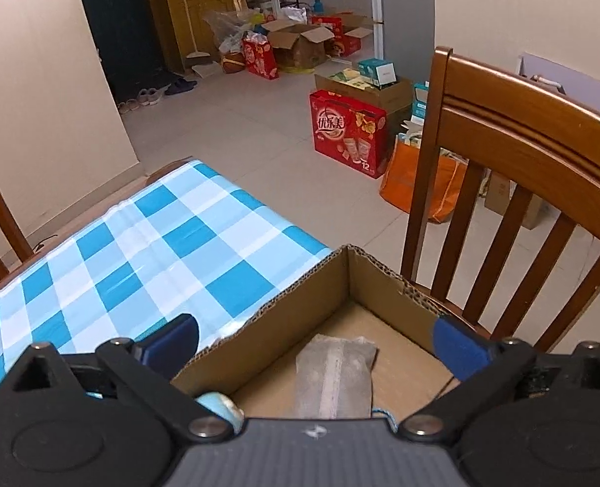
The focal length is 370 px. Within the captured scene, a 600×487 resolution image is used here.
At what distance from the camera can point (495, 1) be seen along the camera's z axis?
103.6cm

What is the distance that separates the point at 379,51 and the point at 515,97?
5.565ft

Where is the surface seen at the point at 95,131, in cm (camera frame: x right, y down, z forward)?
(-109.3, -58.4, 167.6)

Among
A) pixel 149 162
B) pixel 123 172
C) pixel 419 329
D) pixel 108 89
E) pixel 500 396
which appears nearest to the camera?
pixel 500 396

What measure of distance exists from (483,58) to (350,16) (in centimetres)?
224.0

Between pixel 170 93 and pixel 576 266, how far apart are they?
10.348ft

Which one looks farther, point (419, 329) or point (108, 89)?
point (108, 89)

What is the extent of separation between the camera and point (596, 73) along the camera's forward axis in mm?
908

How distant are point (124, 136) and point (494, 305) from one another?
193.4cm

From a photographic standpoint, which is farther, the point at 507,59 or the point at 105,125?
the point at 105,125

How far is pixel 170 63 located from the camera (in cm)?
326.1

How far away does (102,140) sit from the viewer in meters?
1.725

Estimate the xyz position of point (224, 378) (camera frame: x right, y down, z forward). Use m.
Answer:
(-0.057, 0.101, 0.260)

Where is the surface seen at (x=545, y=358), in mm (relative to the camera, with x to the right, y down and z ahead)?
(65, 32, 79)

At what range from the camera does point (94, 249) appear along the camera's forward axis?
0.448 m

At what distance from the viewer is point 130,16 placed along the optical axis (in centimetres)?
282.0

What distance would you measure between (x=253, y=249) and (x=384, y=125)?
1294mm

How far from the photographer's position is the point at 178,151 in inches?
82.82

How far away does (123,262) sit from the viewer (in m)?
0.423

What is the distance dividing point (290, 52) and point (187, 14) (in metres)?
1.130

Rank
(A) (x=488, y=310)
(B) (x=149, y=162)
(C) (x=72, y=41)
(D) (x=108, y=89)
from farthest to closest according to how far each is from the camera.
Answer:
(B) (x=149, y=162) > (D) (x=108, y=89) > (C) (x=72, y=41) > (A) (x=488, y=310)

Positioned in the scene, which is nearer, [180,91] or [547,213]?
[547,213]

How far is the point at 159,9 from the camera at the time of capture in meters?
2.842
